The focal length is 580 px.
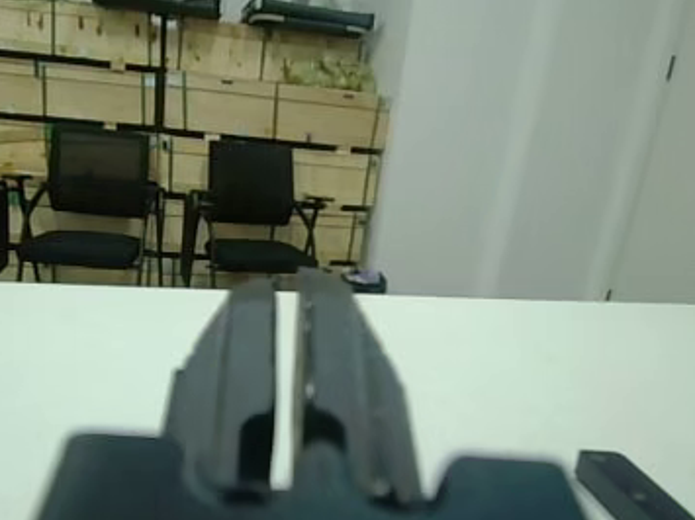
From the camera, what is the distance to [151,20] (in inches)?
102.69

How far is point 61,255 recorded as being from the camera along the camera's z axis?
2.258m

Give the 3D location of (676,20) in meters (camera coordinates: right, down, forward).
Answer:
(1.395, -1.012, 2.810)

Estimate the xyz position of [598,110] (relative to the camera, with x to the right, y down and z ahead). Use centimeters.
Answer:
(110.0, -65.1, 283.8)

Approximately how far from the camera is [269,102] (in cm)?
277.3

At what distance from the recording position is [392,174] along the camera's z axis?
276.9 cm

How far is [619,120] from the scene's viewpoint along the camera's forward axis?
112.51 inches

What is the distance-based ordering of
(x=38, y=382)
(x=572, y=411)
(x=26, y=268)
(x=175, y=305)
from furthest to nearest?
(x=26, y=268), (x=175, y=305), (x=572, y=411), (x=38, y=382)

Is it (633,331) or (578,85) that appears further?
(578,85)

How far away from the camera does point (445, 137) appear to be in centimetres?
277.0

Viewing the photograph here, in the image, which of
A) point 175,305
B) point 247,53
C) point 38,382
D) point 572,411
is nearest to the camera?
point 38,382

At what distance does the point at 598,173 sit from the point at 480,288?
726mm

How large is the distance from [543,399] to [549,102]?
2.570 m

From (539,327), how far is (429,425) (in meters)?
0.335

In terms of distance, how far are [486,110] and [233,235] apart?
1262 millimetres

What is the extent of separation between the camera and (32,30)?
2.504m

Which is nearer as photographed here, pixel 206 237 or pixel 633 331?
pixel 633 331

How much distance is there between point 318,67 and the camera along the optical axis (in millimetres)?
2920

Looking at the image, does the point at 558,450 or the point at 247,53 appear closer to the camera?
the point at 558,450

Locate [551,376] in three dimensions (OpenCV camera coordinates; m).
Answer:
(0.179, 0.104, 0.526)

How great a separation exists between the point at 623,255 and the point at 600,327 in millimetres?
2309

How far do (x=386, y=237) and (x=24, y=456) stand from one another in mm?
2563

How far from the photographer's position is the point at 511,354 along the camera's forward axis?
574 mm
